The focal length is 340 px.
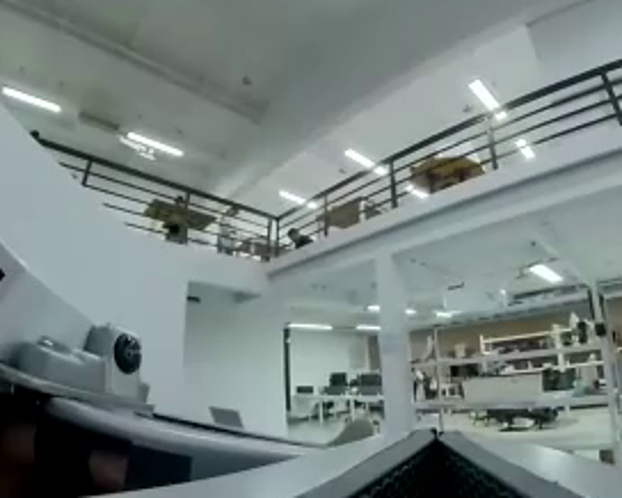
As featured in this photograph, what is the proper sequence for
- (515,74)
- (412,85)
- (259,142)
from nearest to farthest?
(515,74), (412,85), (259,142)

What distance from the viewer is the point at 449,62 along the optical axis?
12.568ft

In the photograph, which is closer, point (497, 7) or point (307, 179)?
point (497, 7)

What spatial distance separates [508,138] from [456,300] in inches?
66.14

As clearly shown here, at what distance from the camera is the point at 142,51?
501.4cm

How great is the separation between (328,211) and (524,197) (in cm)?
284.9

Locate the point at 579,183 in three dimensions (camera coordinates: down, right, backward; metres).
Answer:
(-0.550, 2.009, -2.082)

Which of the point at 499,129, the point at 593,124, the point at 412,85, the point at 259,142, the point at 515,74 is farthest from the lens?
the point at 259,142

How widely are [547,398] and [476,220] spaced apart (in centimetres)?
166.2

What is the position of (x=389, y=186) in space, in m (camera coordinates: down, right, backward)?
(-0.756, 0.904, -4.017)

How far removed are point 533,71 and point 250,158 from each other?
15.430 ft

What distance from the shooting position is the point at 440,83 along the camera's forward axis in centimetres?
429.5

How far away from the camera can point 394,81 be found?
14.203 feet

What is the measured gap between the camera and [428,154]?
3.75 metres

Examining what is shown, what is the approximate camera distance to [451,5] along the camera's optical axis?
332.3 centimetres

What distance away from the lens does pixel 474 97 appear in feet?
14.11

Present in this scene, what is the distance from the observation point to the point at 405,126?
5143 mm

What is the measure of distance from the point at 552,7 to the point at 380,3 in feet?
6.56

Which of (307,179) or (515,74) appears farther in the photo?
(307,179)

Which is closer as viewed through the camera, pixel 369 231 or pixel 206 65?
pixel 369 231

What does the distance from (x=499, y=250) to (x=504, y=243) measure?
0.619ft

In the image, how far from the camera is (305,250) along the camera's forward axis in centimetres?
473.9

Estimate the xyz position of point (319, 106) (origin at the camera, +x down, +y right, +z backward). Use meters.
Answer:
(-2.169, 0.042, -5.218)
